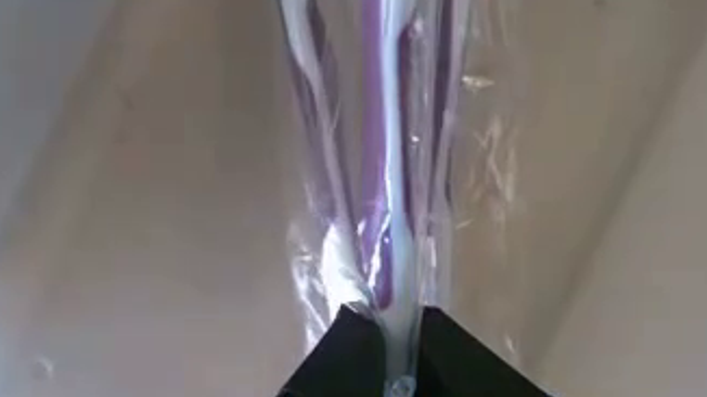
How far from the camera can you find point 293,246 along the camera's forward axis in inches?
5.51

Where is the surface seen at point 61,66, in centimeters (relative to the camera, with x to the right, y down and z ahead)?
(-5.6, -2.5, 13.3)

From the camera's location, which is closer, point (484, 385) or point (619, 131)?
point (484, 385)

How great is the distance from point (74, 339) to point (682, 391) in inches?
5.02

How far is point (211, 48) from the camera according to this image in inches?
5.44

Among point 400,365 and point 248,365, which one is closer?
point 400,365

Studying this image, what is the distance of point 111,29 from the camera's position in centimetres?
13.5

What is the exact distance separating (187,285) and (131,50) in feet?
0.153

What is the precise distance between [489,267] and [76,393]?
0.279 ft

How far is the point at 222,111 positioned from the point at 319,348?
65mm

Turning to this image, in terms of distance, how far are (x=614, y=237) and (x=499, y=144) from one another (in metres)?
0.032

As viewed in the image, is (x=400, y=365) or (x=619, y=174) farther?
(x=619, y=174)

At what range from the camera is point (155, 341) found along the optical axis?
0.134 meters

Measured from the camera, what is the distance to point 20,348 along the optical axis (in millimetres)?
129

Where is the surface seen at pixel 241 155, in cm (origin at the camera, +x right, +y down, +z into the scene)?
(-2.2, -0.8, 13.9)

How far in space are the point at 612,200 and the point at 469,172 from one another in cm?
3.4

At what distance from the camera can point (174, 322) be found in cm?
13.5

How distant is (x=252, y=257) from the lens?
0.455 ft

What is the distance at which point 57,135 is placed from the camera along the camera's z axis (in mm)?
132

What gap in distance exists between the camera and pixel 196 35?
5.43 inches

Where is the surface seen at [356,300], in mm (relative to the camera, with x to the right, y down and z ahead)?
(0, 17, 115)
